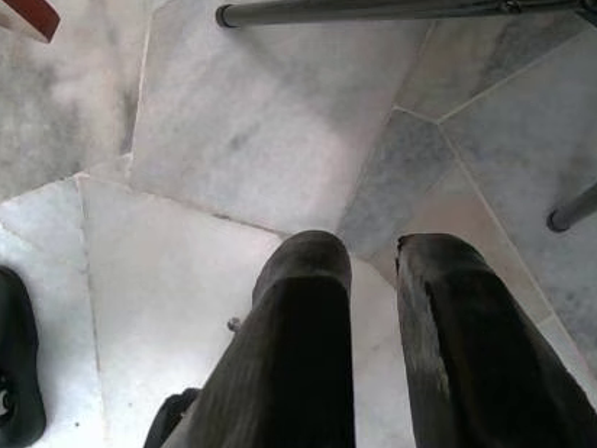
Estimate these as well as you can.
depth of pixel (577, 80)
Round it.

65 cm

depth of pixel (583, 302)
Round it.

66 cm

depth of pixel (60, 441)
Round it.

67 cm

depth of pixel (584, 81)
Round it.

65 cm

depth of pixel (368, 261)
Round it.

66 cm

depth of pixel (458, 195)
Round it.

66 cm

